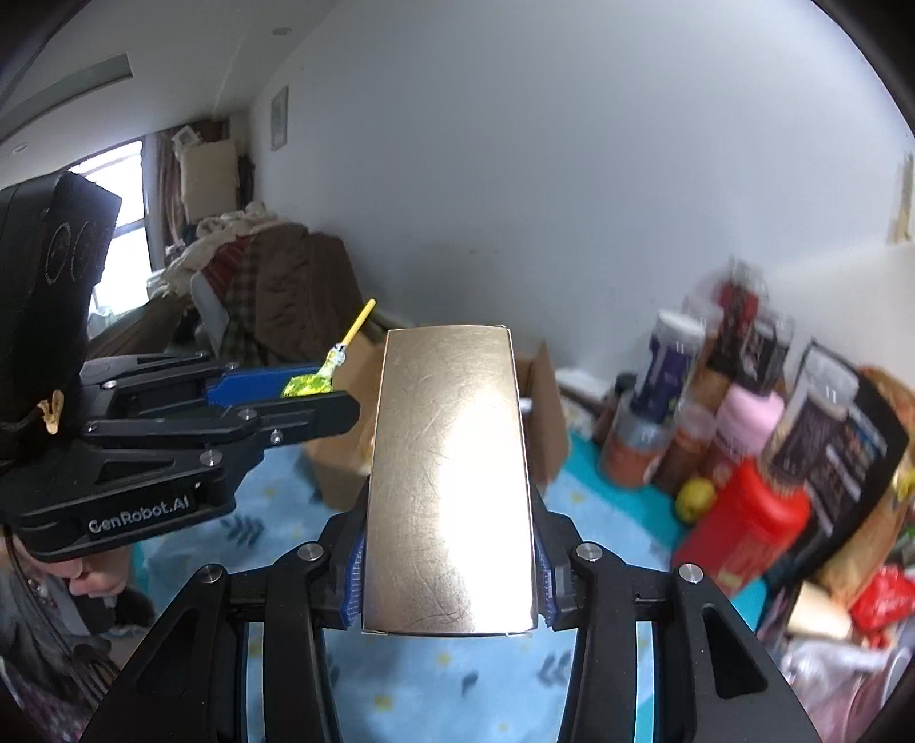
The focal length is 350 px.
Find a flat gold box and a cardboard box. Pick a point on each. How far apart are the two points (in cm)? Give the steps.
Flat gold box: pixel (452, 475), depth ≈ 9.4 cm
Cardboard box: pixel (338, 475), depth ≈ 32.9 cm
Difference across the image ≈ 12.8 cm
Depth difference = 32.9 - 9.4 = 23.5 cm
Straight-line distance = √(difference across the image² + depth difference²) = √(12.8² + 23.5²) = 26.8 cm
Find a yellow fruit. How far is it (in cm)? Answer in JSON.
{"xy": [695, 498], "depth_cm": 33.9}
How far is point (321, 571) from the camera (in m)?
0.07
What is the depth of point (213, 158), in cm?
187.0
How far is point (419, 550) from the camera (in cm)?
8.3
